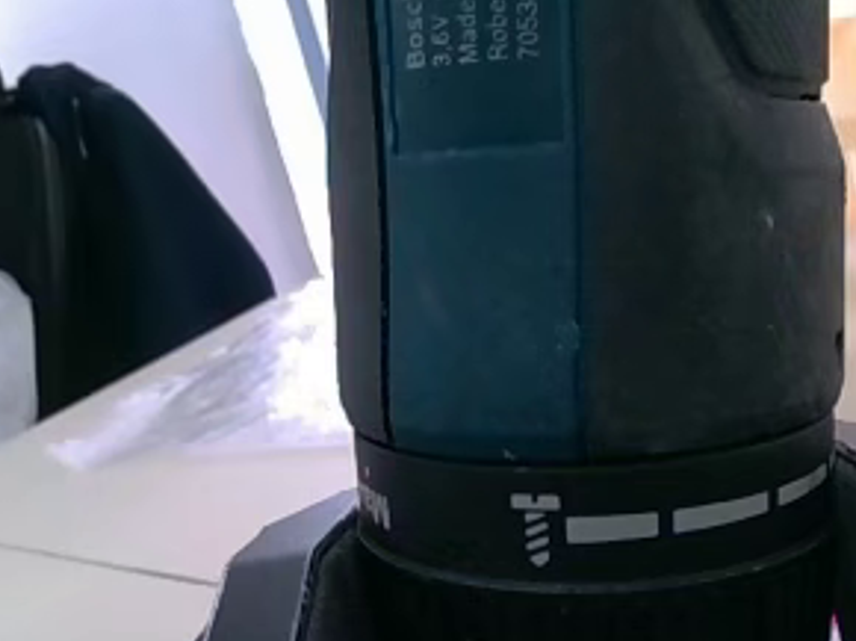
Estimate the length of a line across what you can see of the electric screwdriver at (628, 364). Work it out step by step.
True size ~ 3.5 cm
Edge pixels: (341, 374), (840, 357)
Size in pixels = sqrt((840 - 341)**2 + (374 - 357)**2) = 499 px
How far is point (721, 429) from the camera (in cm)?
7.5
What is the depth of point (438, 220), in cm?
7.3
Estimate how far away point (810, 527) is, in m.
0.08
